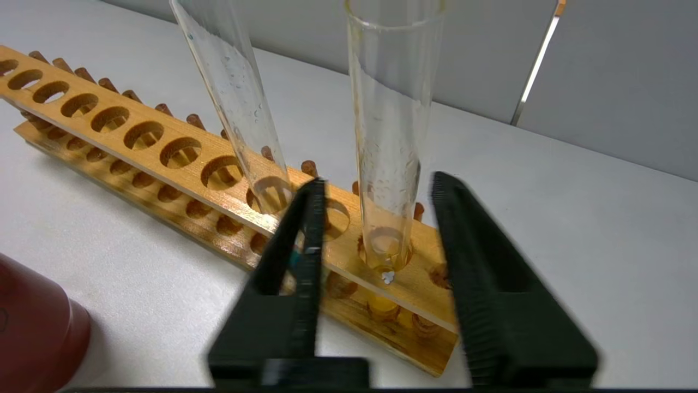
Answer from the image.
(1) Tell me the distance from the viewpoint to the spot at (50, 48). I need it in millimetres. Roughly is fine.
Solution: 433 mm.
(2) Of the spot at (587, 70) and the spot at (417, 243), which sits deeper in the scene?
Solution: The spot at (587, 70).
(3) Give me the depth of the spot at (527, 58). I need it in millimetres. Roughly is fine.
Solution: 259 mm.
(4) If I'm looking through this camera, how far away is the spot at (531, 102) in millimetres? Roughly is fine.
Solution: 281 mm.
(5) I need to know if the spot at (190, 201) is closer than 100 mm to the camera.
Solution: No.
(6) Estimate the camera's range to the spot at (356, 337). I need it in millimetres. Roughly is fine.
Solution: 208 mm.
